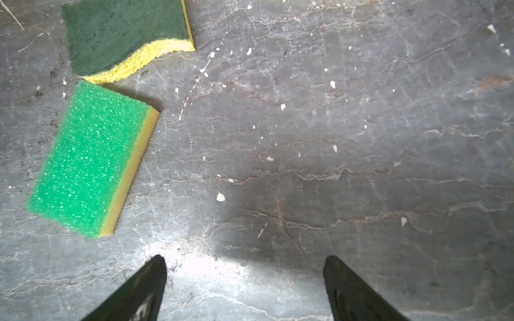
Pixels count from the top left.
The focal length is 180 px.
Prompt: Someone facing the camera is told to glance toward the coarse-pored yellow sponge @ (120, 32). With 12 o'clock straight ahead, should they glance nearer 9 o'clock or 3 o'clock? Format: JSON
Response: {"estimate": "3 o'clock"}

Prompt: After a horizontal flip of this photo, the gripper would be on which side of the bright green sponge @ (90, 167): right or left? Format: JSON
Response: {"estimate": "left"}

